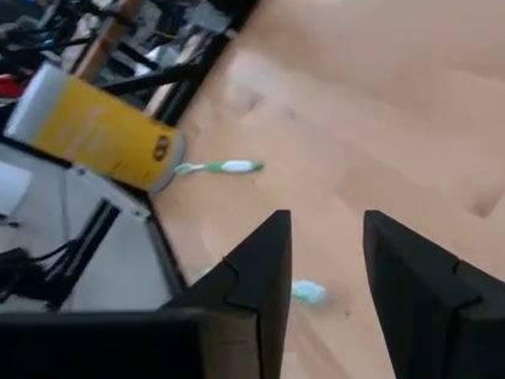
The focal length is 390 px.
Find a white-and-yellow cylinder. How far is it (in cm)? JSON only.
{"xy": [97, 127], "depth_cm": 52.9}
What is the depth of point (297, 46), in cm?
50.7
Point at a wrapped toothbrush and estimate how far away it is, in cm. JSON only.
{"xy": [217, 168], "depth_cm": 51.4}
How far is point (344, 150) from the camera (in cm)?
36.8
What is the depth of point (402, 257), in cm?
7.6
